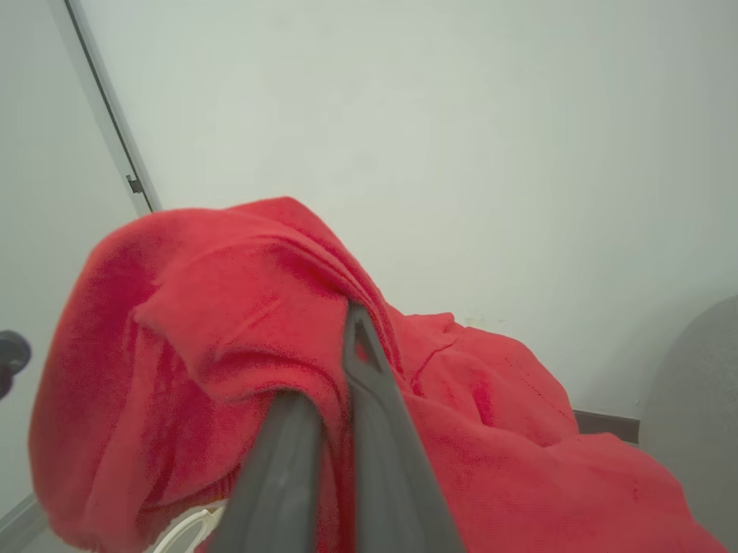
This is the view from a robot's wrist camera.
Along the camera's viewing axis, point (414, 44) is 47 cm out.
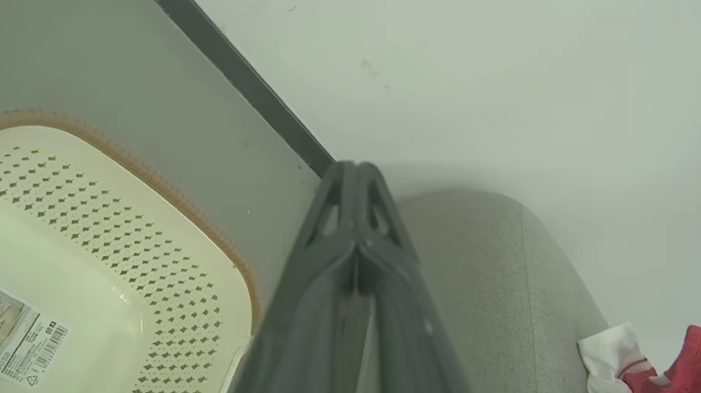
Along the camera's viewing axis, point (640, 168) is 70 cm out.
